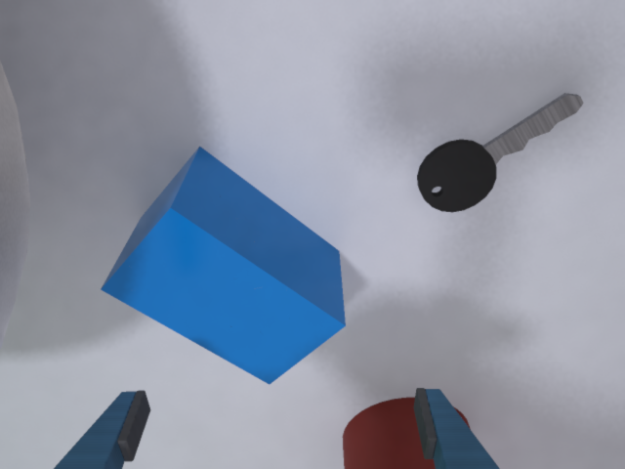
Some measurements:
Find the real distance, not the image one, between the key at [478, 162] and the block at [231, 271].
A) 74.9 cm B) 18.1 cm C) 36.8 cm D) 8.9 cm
D
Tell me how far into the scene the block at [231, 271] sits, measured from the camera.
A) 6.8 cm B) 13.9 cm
B
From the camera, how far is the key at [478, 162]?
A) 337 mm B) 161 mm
B
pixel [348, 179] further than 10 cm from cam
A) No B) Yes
B
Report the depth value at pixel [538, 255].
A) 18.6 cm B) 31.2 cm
A
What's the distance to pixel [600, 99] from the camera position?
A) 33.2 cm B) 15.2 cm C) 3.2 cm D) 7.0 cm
B
